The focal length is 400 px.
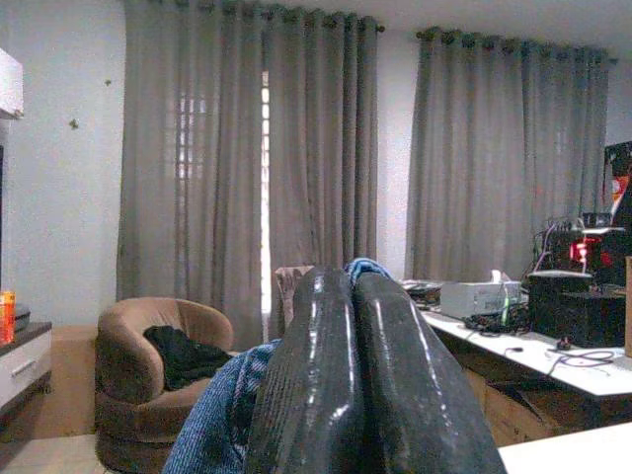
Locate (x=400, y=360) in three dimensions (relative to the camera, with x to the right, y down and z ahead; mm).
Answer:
(12, 19, 60)

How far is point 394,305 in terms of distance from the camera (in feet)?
0.235

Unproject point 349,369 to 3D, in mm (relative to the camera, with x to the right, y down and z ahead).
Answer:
(4, 20, 59)

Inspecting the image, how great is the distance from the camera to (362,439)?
55 mm

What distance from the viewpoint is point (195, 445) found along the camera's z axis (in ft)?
0.281

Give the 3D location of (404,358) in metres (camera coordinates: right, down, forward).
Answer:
(0.013, 0.019, 0.060)

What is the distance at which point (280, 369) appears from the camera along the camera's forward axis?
2.46 inches

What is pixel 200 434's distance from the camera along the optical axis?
0.283 feet

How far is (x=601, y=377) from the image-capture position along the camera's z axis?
3.403ft

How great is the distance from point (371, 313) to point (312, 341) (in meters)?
0.013

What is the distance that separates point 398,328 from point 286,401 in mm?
22

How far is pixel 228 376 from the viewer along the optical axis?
3.86 inches

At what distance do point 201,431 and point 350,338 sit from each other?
0.045m

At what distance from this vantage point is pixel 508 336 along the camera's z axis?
1.390m

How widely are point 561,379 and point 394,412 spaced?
118.3 centimetres

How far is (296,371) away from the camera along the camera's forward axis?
0.059 m

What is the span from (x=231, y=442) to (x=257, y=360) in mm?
19
